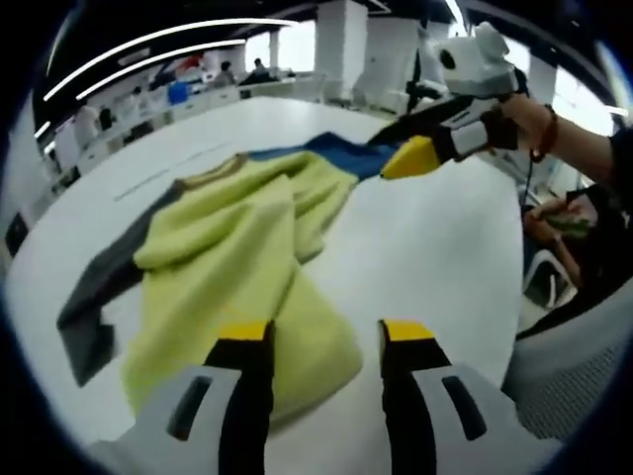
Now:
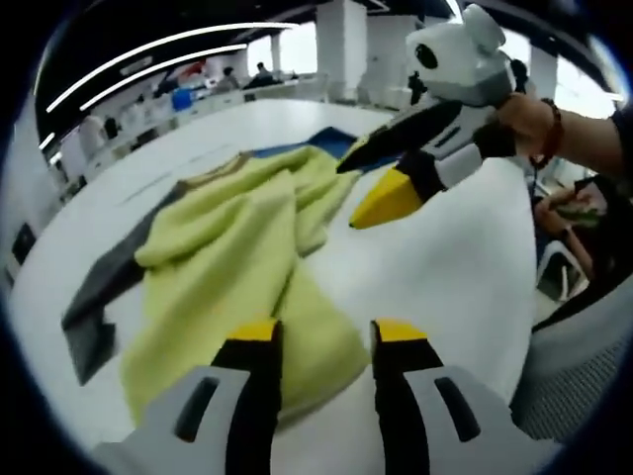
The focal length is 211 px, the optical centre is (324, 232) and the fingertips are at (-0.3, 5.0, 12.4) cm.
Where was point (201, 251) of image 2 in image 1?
[200, 257]
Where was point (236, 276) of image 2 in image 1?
[236, 283]
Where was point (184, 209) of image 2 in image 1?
[182, 211]
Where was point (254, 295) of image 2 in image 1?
[256, 300]
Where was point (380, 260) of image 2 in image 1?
[379, 264]
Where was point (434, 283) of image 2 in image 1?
[428, 287]
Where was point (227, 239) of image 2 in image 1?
[227, 246]
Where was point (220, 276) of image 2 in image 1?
[219, 283]
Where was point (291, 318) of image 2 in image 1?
[290, 320]
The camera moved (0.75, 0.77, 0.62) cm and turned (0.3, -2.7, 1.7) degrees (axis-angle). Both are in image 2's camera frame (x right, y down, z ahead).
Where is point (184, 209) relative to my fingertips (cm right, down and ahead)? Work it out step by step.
In image 1: (182, 211)
Lens distortion: significant, but it mostly cancels in the depth
With the camera's turn undone = (182, 211) rotated by (-0.3, 2.7, -1.7) degrees = (196, 217)
Disparity in x = 196 - 184 = 12 px
Pixels from centre = 196 - 324 = -128 px
Depth = (focal length · move right - pixels from centre · move ahead) / disparity = (211 · 0.75 - (-128) · 0.62) / 12 = (158.25 - (-79.36)) / 12 = 237.61 / 12 = 19.8 cm
Right of the camera ≈ -15.7 cm
Down from the camera ≈ -2.6 cm
Offset = (right, down, depth) - fingertips = (-15.7, -2.6, 19.8) - (-0.3, 5.0, 12.4) = (-15.4, -7.6, 7.4) cm
If I closed now, would that point be between the fingertips? no
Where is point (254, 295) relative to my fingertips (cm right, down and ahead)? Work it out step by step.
In image 1: (256, 300)
Lens distortion: small
With the camera's turn undone = (256, 300) rotated by (-0.3, 2.7, -1.7) degrees = (269, 302)
Disparity in x = 269 - 254 = 15 px
Pixels from centre = 269 - 324 = -55 px
Depth = (focal length · move right - pixels from centre · move ahead) / disparity = (211 · 0.75 - (-55) · 0.62) / 15 = (158.25 - (-34.1)) / 15 = 192.35 / 15 = 12.8 cm
Right of the camera ≈ -4.5 cm
Down from the camera ≈ 4.1 cm
Offset = (right, down, depth) - fingertips = (-4.5, 4.1, 12.8) - (-0.3, 5.0, 12.4) = (-4.2, -0.9, 0.4) cm
If I closed now, would that point be between the fingertips? maybe
